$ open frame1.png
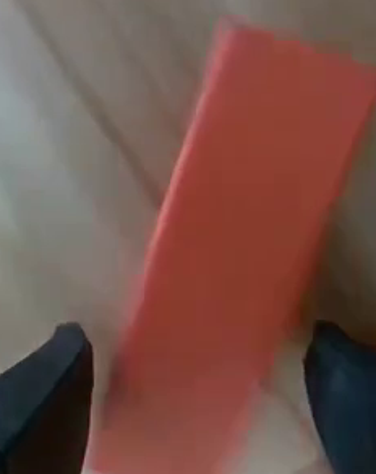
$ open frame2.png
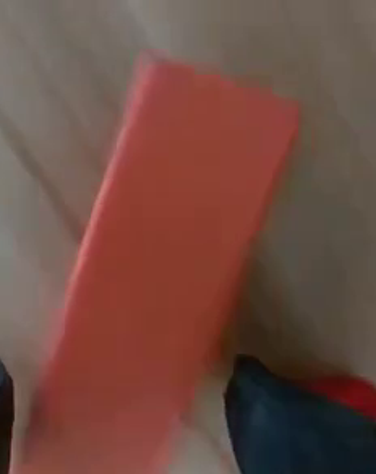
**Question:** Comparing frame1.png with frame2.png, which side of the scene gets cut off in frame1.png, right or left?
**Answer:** right

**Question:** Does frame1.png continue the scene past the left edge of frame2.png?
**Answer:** yes

